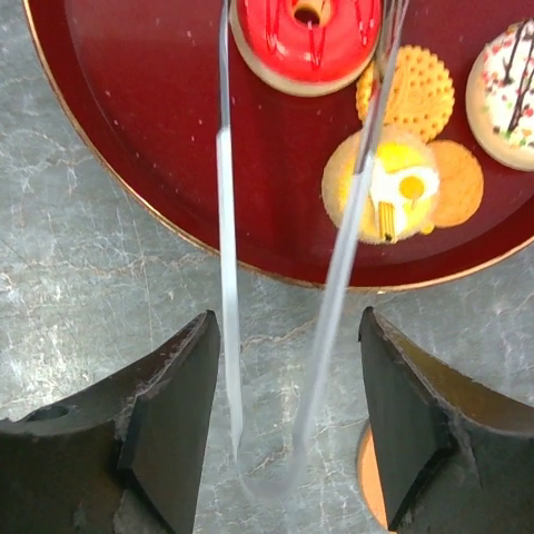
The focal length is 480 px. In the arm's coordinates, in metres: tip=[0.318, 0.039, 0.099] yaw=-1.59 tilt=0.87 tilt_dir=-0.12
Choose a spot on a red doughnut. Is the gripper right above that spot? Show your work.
Red doughnut: at (305, 39)
Where the gripper would land: (268, 297)
Offset right in the picture ≈ 0.012 m
Offset up in the picture ≈ 0.111 m
Picture right, in the arm's axes = (cos(yaw), sin(yaw)) = (cos(-1.59), sin(-1.59)) = (-0.019, -1.000)
Picture up, in the arm's axes = (-sin(yaw), cos(yaw)) = (1.000, -0.019)
Move = offset right · picture right + offset up · picture up = 0.012 · (-0.019, -1.000) + 0.111 · (1.000, -0.019) = (0.111, -0.014) m
New position = tip + move = (0.318, 0.039) + (0.111, -0.014) = (0.429, 0.025) m
Length of the move = √(0.111² + (-0.014)²) = 0.112 m
Lined up (within 0.02 m)? 0.112 ≥ 0.02, so no
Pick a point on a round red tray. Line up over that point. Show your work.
Round red tray: at (128, 50)
Where the gripper would land: (268, 297)
Offset right in the picture ≈ -0.067 m
Offset up in the picture ≈ 0.117 m
Picture right, in the arm's axes = (cos(yaw), sin(yaw)) = (cos(-1.59), sin(-1.59)) = (-0.019, -1.000)
Picture up, in the arm's axes = (-sin(yaw), cos(yaw)) = (1.000, -0.019)
Move = offset right · picture right + offset up · picture up = -0.067 · (-0.019, -1.000) + 0.117 · (1.000, -0.019) = (0.118, 0.065) m
New position = tip + move = (0.318, 0.039) + (0.118, 0.065) = (0.436, 0.104) m
Length of the move = √(0.118² + 0.065²) = 0.135 m
Lined up before the move (within 0.02 m)? 0.135 ≥ 0.02, so no
